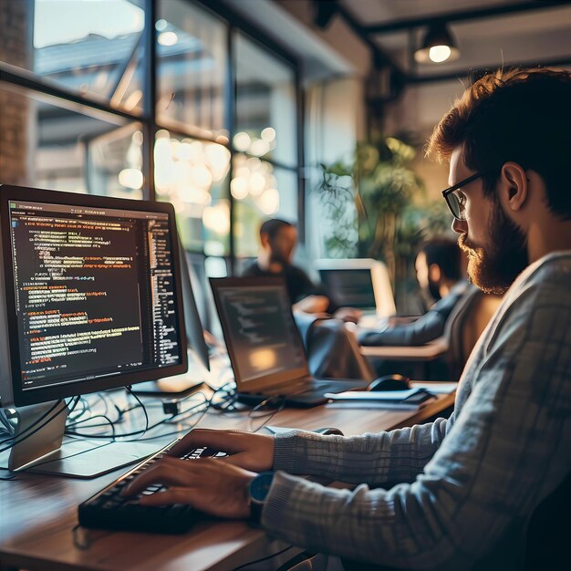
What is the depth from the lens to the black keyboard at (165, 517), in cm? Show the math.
Opposite edges: (78, 518), (207, 518)
Real size across the view ≈ 17.3 cm
Size in the image = 207 - 78 = 129 px
Focal length ≈ 680 px
Depth = focal length × real size / size in the image = 680 × 17.3 / 129 = 91.2 cm
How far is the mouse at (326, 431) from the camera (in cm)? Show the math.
Opposite edges: (312, 431), (342, 432)
Real size across the view ≈ 5.9 cm
Size in the image = √((342 - 312)² + (432 - 431)²) = 30 px
Depth = focal length × real size / size in the image = 680 × 5.9 / 30 = 133.7 cm
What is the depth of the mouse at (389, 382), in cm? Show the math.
Opposite edges: (369, 385), (409, 383)
Real size across the view ≈ 11.3 cm
Size in the image = √((409 - 369)² + (385 - 383)²) = 40 px
Depth = focal length × real size / size in the image = 680 × 11.3 / 40 = 192.1 cm
